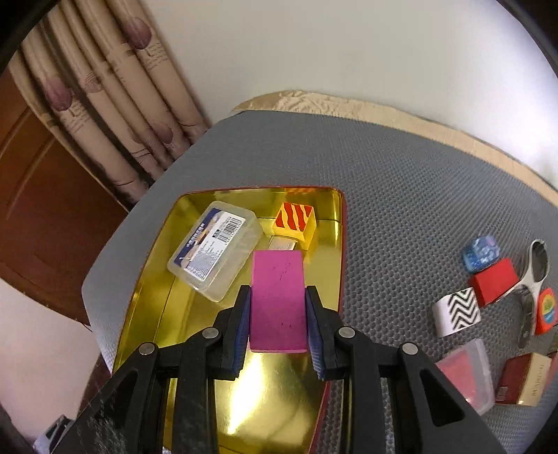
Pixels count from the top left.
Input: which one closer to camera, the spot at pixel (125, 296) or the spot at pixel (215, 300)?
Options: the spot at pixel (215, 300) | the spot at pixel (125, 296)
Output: the spot at pixel (215, 300)
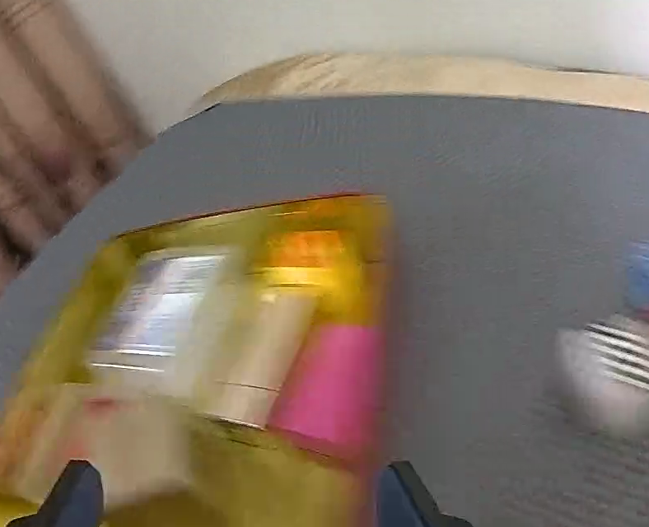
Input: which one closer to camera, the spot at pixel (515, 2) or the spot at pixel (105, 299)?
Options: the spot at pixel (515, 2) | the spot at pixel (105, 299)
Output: the spot at pixel (105, 299)
